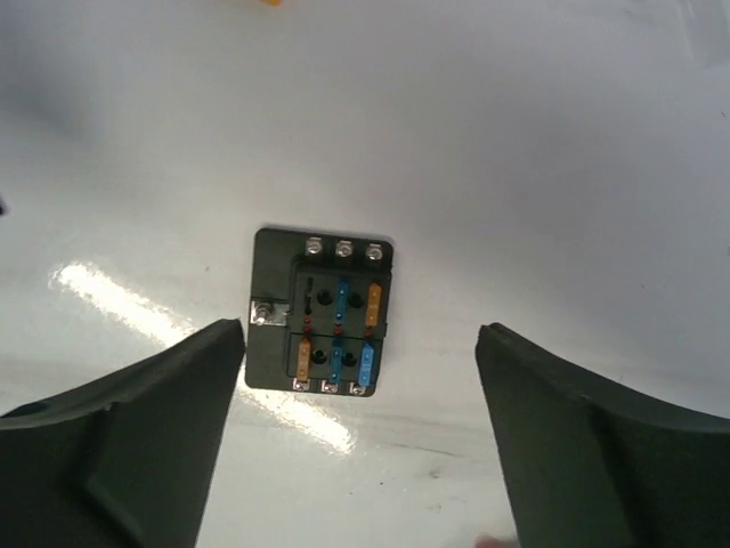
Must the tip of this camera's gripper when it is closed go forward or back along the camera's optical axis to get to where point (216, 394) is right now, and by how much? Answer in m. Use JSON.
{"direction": "back", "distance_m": 0.025}

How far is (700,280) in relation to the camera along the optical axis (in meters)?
0.251

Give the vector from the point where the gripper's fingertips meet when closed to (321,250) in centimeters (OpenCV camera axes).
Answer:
(-1.8, -3.1, 7.3)

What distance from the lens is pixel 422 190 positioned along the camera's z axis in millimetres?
227

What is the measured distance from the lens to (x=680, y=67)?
8.85 inches

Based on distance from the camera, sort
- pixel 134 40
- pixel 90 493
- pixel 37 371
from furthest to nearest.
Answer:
pixel 37 371, pixel 134 40, pixel 90 493

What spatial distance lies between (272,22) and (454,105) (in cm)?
9.4

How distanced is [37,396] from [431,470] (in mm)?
219

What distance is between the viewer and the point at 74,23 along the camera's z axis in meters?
0.199

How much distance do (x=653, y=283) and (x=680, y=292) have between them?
18mm

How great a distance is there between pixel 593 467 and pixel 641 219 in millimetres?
208

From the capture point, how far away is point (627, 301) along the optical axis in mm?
249

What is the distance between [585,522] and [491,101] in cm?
19.4

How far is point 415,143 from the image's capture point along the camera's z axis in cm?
22.2

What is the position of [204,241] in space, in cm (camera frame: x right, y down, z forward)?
(-8.1, -1.8, 22.3)

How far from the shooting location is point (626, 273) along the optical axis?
246 mm

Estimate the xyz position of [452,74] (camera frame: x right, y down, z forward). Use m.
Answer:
(0.041, -0.098, 0.216)

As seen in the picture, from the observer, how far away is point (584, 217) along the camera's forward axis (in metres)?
0.237

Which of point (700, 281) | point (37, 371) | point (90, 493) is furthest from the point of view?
point (700, 281)

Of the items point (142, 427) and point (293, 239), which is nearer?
point (142, 427)

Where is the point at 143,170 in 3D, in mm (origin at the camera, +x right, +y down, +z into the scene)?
(-108, -51, 214)

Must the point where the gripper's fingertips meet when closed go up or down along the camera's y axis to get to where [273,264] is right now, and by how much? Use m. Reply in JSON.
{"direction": "up", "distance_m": 0.024}

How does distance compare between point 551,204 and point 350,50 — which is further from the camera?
point 551,204

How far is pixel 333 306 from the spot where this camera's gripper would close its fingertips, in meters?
0.066

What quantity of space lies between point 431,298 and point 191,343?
146 millimetres

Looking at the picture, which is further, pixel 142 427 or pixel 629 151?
pixel 629 151

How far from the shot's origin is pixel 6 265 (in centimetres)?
21.8
